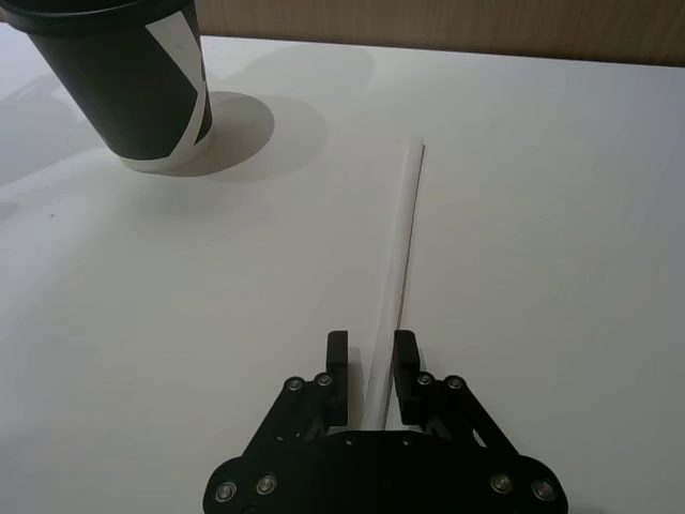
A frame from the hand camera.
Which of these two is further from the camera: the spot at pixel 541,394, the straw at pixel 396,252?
The straw at pixel 396,252
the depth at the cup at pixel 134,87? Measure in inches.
8.1in
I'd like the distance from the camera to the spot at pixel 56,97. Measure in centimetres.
31.0cm
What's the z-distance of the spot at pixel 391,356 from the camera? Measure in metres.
0.182m
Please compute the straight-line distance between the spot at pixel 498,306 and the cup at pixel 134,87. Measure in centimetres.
20.7cm
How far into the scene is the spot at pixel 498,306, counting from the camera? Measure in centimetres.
19.8cm
